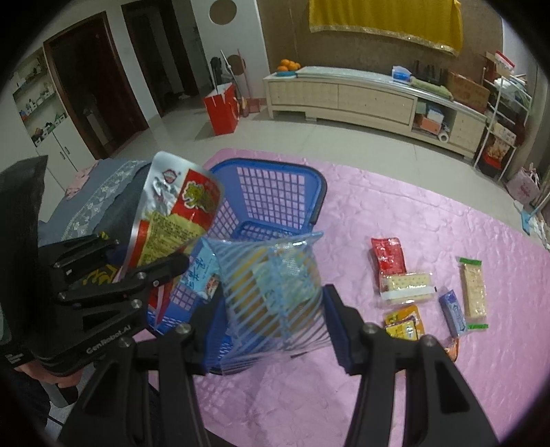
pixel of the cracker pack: column 407, row 285
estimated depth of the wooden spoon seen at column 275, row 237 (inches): No wooden spoon in this image
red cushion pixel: Can't see any red cushion
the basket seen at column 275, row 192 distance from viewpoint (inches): 13
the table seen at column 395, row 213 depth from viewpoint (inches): 14
